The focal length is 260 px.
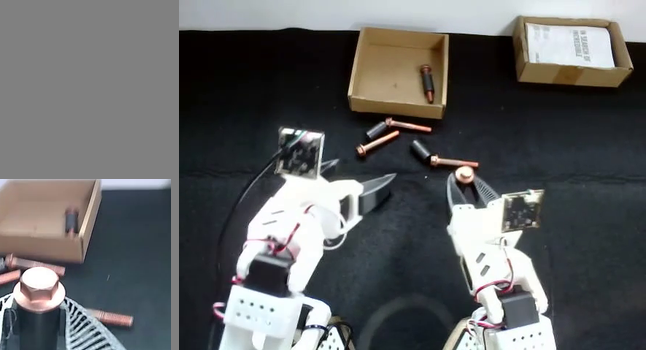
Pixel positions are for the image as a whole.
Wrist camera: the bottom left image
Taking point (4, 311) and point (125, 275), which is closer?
point (4, 311)

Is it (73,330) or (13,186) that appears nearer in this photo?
(73,330)

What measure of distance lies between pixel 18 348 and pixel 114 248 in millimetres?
171

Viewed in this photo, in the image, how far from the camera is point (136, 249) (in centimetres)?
33.5

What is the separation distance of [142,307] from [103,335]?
177 millimetres

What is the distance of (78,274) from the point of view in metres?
0.31

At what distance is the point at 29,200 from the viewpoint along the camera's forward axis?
43.7 centimetres

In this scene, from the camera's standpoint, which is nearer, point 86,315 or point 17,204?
point 86,315

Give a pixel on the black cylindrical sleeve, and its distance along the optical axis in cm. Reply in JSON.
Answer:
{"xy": [38, 325], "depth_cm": 11.9}

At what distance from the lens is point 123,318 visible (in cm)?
25.2

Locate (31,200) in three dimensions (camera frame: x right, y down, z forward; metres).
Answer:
(-0.092, -0.108, 0.436)

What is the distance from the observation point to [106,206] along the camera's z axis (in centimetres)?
41.4

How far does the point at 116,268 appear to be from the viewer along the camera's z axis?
12.28 inches

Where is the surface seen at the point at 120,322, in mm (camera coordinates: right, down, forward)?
(32, 54, 250)

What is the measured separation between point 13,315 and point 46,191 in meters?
0.34

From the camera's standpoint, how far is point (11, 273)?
30.1 cm

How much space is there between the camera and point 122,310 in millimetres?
267

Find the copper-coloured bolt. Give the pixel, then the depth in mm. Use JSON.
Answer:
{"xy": [38, 290], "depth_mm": 112}

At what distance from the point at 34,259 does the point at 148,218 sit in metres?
0.17
